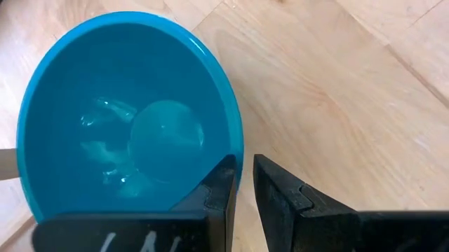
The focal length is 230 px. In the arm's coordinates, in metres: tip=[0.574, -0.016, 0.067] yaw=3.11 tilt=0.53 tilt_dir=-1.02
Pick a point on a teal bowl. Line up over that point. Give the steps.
Teal bowl: at (126, 112)
Where the gripper would land: (265, 161)
Error right in the picture ≈ -0.105 m
Error up in the picture ≈ 0.038 m
Picture right, in the arm's axes = (cos(yaw), sin(yaw)) = (cos(3.11), sin(3.11)) = (-1.000, 0.032)
Picture up, in the arm's axes = (-sin(yaw), cos(yaw)) = (-0.032, -1.000)
Move = error right × picture right + error up × picture up = -0.105 × (-1.000, 0.032) + 0.038 × (-0.032, -1.000) = (0.104, -0.041) m
Goal = tip + move = (0.574, -0.016) + (0.104, -0.041) = (0.678, -0.057) m
Length of the move = √(0.104² + (-0.041)²) = 0.112 m
Lined up before moving (within 0.02 m)? 0.112 ≥ 0.02, so no
